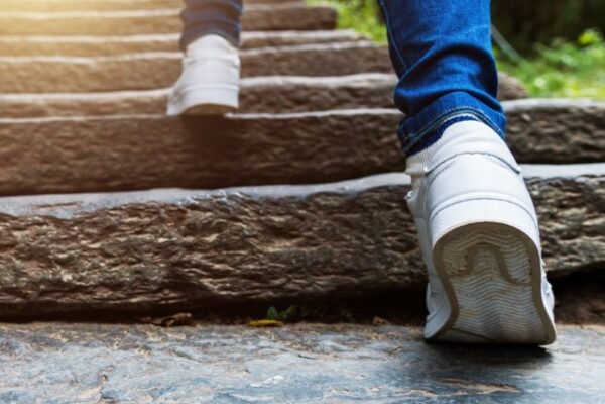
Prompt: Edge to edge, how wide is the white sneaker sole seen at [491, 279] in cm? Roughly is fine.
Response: ~9 cm

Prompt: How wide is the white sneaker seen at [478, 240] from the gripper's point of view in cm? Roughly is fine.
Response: ~10 cm

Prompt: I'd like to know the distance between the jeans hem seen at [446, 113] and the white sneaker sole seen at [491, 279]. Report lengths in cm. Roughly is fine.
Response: ~15 cm

